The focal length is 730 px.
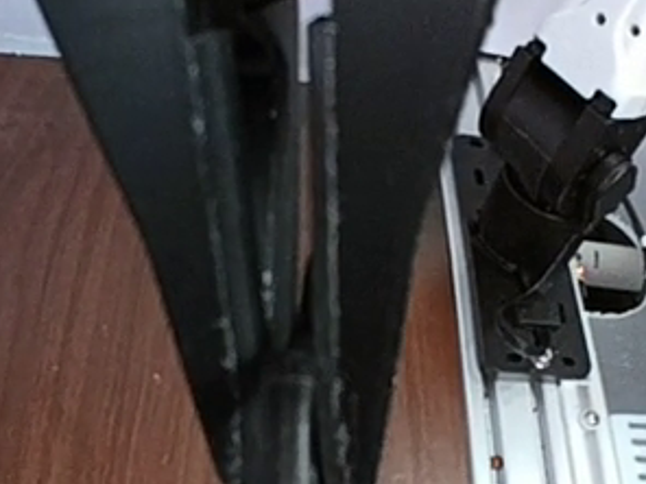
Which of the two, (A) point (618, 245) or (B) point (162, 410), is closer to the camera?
(B) point (162, 410)

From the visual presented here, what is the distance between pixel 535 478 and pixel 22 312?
299 mm

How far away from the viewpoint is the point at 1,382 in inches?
14.19

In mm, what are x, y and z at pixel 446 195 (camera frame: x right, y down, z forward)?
(85, -32, 500)

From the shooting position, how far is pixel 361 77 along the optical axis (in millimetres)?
65

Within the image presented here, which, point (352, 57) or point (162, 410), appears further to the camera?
point (162, 410)

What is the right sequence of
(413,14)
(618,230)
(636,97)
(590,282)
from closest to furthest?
(413,14) < (636,97) < (590,282) < (618,230)

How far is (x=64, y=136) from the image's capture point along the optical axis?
1.583ft

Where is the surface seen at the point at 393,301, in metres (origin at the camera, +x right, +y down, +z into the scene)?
(0.007, 0.006, 0.075)

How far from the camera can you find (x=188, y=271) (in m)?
0.076

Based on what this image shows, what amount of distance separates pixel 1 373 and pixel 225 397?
0.329 meters

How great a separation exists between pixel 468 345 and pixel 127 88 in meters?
0.379

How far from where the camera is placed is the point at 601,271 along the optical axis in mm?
470

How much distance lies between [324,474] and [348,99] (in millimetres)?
43

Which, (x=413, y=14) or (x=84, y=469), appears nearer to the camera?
(x=413, y=14)

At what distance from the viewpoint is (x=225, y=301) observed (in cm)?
7.7

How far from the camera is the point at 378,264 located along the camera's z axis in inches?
2.87

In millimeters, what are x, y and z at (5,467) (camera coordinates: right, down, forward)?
(-158, 114, 332)

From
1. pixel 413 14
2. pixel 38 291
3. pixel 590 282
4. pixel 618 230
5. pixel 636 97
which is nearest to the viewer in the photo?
pixel 413 14

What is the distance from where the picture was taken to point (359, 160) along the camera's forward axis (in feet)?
0.225

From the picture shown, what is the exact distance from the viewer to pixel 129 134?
0.230ft

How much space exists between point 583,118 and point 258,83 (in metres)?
0.282

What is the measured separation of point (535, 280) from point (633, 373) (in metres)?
0.088
